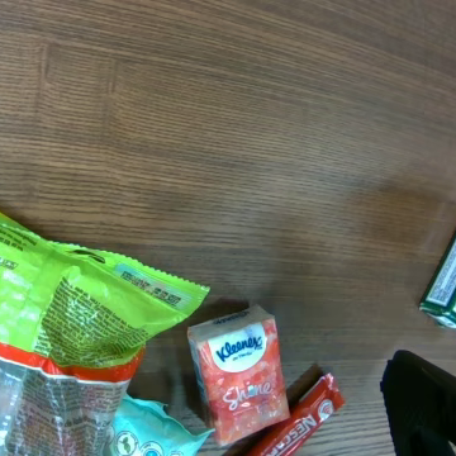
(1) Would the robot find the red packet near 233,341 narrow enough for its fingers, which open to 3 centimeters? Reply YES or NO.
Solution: NO.
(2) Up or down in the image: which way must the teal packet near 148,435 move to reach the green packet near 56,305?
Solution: Up.
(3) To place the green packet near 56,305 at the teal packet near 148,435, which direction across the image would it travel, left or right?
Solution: Right.
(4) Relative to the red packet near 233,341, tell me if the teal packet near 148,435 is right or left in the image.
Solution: Left.
